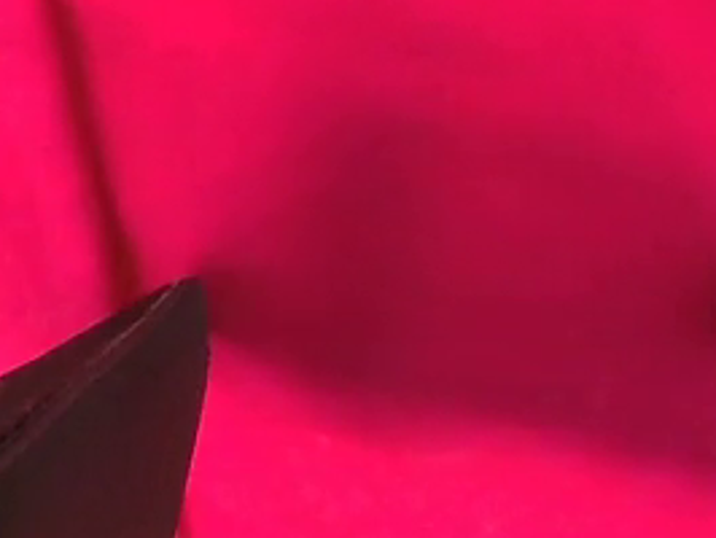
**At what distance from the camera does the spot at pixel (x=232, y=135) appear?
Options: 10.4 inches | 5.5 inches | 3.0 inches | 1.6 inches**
5.5 inches

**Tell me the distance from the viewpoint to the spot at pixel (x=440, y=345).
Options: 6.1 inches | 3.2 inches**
6.1 inches

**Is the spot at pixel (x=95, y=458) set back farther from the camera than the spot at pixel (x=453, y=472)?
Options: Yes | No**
No

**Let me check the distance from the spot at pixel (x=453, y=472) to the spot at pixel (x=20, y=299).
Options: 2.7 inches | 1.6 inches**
2.7 inches

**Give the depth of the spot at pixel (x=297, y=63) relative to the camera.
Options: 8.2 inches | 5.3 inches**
5.3 inches

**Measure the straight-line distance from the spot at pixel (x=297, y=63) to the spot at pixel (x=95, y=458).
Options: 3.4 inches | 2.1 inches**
2.1 inches

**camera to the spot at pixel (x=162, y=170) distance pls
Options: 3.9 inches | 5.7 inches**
5.7 inches

